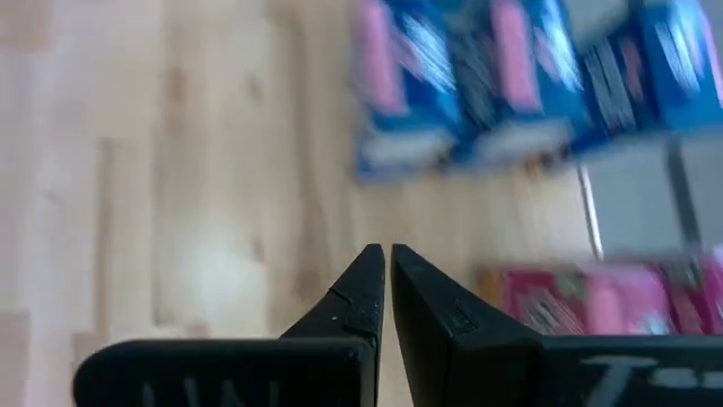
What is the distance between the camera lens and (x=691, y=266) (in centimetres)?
17.6

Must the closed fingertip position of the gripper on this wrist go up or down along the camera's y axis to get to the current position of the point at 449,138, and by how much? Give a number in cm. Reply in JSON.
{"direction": "up", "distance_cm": 4.9}

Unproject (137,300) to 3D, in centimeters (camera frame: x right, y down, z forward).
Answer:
(-17.5, 7.8, 28.8)

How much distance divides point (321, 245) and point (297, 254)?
0.02m

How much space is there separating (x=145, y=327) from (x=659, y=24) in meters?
0.39

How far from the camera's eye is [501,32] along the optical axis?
0.18m

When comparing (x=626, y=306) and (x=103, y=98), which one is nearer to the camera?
(x=626, y=306)

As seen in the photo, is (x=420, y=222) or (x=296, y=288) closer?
(x=420, y=222)

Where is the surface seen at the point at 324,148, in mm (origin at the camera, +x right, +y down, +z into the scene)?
(-30, -47, 328)

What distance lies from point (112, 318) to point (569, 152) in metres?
0.36

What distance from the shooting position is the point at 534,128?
0.590 feet

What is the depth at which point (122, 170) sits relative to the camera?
0.30m

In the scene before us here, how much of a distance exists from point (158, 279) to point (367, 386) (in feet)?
0.99

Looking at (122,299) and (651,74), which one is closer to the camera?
(651,74)

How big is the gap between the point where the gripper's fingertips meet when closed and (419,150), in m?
0.10

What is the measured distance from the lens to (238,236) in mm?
306

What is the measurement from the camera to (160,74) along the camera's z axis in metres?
0.32

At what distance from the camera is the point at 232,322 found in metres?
0.29

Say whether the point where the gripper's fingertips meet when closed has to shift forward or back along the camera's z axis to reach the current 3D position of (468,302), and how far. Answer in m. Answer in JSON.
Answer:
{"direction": "back", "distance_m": 0.040}

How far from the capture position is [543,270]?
0.625 ft

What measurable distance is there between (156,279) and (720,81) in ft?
1.25

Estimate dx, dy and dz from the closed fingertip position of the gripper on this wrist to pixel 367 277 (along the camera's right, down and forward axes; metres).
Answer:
(-0.009, -0.002, -0.028)

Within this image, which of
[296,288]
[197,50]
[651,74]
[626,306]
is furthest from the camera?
[197,50]

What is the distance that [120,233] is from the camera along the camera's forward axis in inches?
11.59

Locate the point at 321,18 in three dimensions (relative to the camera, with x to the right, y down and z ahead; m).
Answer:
(-0.036, -0.174, 0.349)

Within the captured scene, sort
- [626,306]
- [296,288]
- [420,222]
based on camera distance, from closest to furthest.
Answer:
[626,306] < [420,222] < [296,288]

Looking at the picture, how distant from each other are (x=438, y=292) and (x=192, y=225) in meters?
0.28
